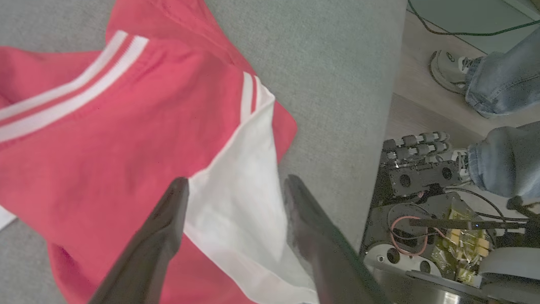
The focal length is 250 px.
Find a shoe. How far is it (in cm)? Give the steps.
Location: (448, 66)
Edge pixels: (429, 66), (465, 76)
Apparent size = √((465 − 429)² + (76 − 66)²) = 37 px
True size ≈ 11.0 cm
Distance from the camera = focal length × true size / apparent size = 250 × 11.0 / 37 = 74.3 cm
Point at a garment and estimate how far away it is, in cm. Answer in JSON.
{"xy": [65, 150], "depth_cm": 16.1}
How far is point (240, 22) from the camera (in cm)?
23.2
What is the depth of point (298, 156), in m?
0.218
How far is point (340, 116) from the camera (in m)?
0.240
